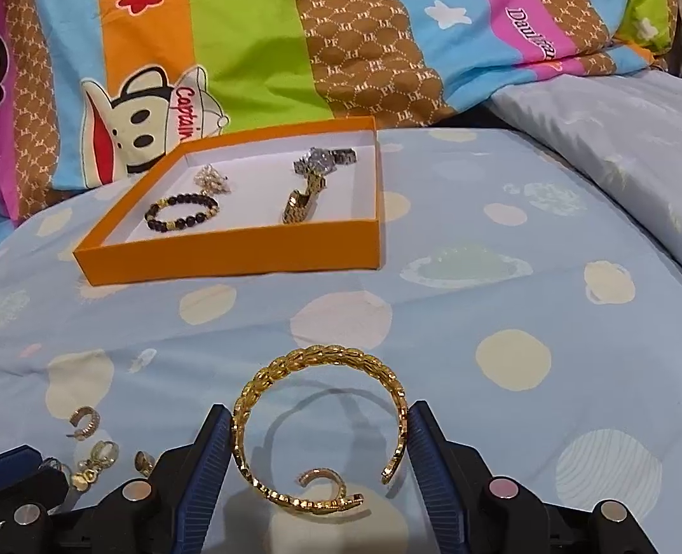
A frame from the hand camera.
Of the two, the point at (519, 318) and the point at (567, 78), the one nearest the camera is the point at (519, 318).
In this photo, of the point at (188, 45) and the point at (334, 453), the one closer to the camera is the point at (334, 453).
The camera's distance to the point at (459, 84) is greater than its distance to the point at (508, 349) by 0.250m.
